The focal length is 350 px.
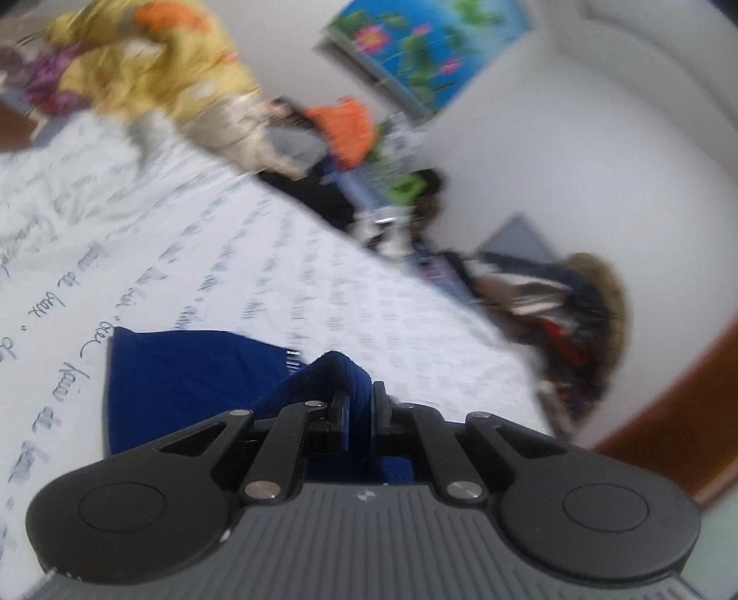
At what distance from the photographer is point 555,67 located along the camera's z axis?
7.031 feet

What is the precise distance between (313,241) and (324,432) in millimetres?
614

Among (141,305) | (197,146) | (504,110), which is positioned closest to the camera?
(141,305)

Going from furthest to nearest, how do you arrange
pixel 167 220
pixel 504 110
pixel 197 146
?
pixel 504 110
pixel 197 146
pixel 167 220

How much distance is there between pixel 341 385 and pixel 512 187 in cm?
283.7

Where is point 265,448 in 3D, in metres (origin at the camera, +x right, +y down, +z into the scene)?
(-0.023, 0.032, 0.073)

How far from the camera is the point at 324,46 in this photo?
1.67 meters

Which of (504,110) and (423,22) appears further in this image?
(504,110)

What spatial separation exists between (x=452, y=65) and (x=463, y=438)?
9.318 ft

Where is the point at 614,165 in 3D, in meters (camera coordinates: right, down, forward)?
(1.856, -1.066, 1.875)

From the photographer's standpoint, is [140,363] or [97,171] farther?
[97,171]

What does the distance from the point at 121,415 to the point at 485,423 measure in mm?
258

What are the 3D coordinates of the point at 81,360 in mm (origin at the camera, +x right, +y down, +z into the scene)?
(-243, 43, 220)

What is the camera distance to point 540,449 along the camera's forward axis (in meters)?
0.07

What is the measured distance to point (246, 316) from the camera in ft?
1.34

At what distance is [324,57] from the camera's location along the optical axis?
68.28 inches

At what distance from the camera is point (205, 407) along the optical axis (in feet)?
0.91

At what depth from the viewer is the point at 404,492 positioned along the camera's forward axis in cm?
6.0

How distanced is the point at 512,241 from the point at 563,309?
0.87 m

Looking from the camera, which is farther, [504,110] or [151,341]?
[504,110]

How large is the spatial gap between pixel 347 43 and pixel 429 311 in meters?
1.92

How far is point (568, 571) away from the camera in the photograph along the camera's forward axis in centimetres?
3.5

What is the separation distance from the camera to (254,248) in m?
0.52
